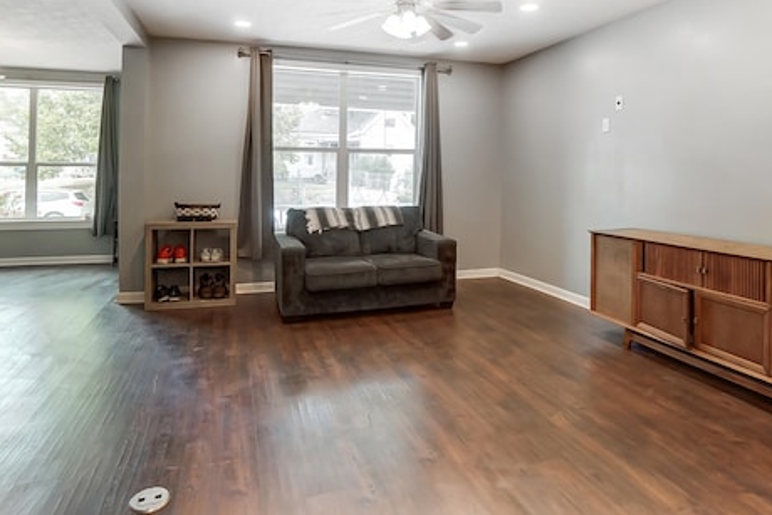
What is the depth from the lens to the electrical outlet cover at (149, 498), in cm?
198.5
